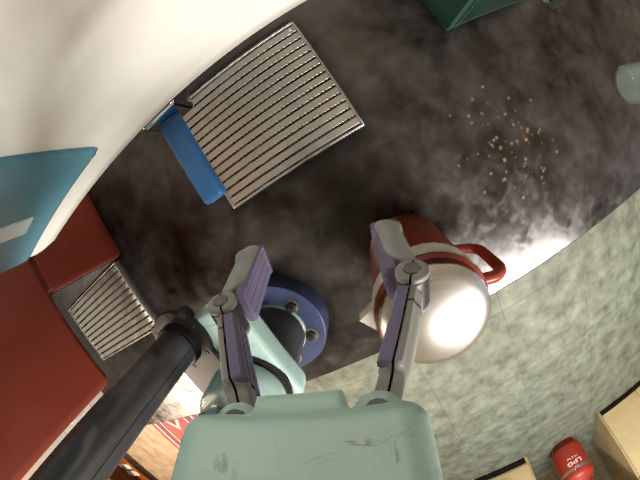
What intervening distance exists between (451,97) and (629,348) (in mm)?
2585

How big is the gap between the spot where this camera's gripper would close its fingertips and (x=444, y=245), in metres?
0.206

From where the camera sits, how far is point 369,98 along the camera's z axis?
1.358 feet

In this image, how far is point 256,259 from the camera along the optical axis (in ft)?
0.425

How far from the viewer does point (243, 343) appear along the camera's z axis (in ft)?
0.313

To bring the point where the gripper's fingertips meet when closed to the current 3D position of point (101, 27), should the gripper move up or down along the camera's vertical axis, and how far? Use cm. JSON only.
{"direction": "up", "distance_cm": 7.5}

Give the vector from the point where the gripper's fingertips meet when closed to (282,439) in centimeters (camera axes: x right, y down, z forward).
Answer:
(-0.6, 2.8, -8.0)

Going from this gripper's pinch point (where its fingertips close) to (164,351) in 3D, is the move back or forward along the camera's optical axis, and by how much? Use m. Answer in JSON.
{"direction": "forward", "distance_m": 0.162}

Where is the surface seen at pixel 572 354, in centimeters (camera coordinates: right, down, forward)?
(165.7, 75.2, 140.6)

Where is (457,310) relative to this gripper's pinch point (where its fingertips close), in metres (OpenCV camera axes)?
(0.129, 0.056, 0.130)

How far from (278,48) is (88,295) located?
2.232ft

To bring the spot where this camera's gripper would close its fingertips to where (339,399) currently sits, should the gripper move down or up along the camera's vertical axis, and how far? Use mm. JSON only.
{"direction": "down", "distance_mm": 23}

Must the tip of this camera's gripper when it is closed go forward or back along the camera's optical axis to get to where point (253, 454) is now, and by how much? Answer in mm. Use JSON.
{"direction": "back", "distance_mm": 83}

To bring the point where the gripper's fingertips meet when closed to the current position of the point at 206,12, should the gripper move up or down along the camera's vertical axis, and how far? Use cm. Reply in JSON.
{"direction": "up", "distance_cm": 9.6}

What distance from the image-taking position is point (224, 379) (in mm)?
76

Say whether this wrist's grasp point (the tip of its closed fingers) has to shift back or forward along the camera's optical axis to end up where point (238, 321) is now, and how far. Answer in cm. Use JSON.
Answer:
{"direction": "back", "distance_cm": 2.7}

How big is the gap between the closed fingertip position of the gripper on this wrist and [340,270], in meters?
0.371

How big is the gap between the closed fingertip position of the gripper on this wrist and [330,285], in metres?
0.384

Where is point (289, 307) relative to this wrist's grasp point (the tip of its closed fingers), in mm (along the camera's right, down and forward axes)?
(-47, 94, 332)

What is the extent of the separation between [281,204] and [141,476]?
3.956 m
